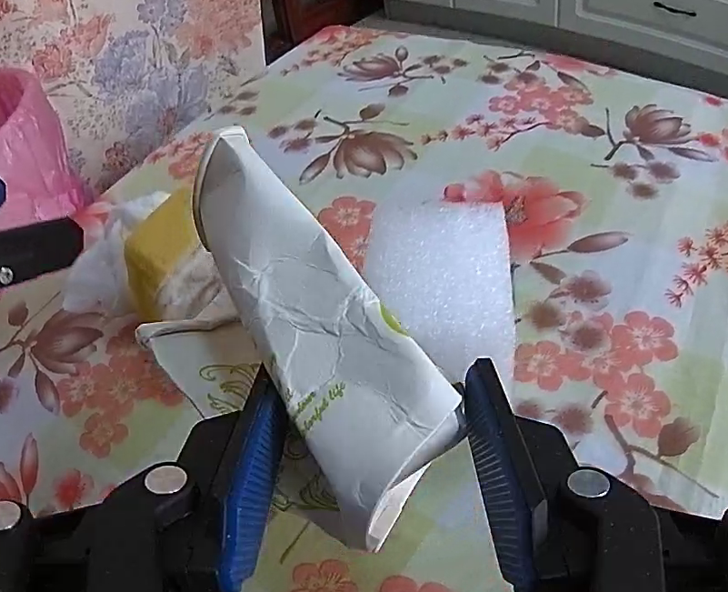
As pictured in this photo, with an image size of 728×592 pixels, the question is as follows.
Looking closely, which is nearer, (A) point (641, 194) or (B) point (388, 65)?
(A) point (641, 194)

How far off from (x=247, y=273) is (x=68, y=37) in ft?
1.761

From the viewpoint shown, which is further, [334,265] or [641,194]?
[641,194]

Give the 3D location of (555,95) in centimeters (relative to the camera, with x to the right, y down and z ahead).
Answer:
(13.5, -13.8, 35.8)

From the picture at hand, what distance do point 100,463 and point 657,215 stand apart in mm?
303

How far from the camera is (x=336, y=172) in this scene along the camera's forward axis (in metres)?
0.334

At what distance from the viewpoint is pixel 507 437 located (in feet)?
0.301

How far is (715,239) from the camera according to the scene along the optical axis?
253mm

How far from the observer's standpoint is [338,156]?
343 mm

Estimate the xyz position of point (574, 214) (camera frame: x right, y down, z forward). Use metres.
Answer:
(0.112, -0.042, 0.282)

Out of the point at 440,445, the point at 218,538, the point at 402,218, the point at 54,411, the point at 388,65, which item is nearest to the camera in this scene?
the point at 218,538

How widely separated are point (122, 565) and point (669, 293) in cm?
25.1

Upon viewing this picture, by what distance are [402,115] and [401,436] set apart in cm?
30.7

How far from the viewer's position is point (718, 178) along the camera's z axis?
0.924 feet

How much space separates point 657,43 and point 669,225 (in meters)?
1.473

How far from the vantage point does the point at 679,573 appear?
0.210 feet

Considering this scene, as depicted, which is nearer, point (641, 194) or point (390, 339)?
point (390, 339)

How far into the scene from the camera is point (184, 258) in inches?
8.47

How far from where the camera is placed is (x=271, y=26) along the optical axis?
1933mm

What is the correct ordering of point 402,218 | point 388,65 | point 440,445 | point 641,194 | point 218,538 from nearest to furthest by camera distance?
point 218,538
point 440,445
point 402,218
point 641,194
point 388,65

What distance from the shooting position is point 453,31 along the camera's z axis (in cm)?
180.6

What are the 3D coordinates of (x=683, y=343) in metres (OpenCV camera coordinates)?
(0.140, 0.024, 0.219)

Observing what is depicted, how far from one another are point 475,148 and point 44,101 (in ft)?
1.010
